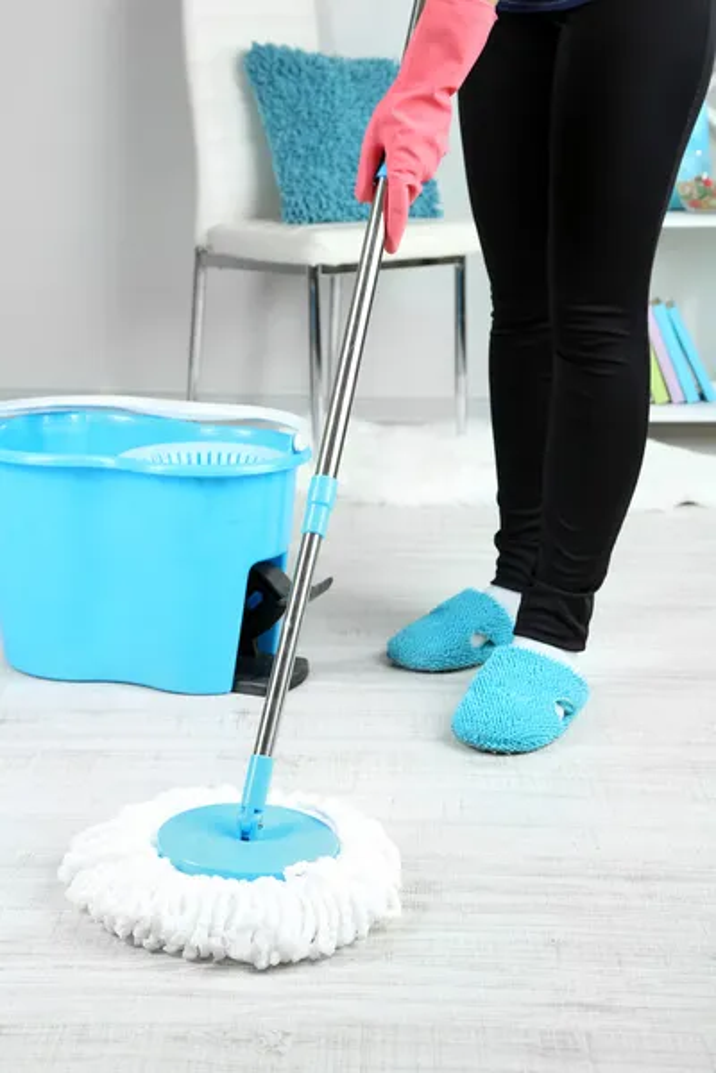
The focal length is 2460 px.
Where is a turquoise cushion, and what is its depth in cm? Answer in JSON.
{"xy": [321, 129], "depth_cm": 480.0}
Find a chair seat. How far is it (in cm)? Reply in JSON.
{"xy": [337, 242], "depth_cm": 451.4}
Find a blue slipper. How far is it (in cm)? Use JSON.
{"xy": [519, 703], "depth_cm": 308.9}
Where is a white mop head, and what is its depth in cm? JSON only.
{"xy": [231, 905], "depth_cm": 258.6}
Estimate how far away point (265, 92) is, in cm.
477.7
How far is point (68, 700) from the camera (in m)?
3.233
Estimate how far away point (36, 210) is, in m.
5.314
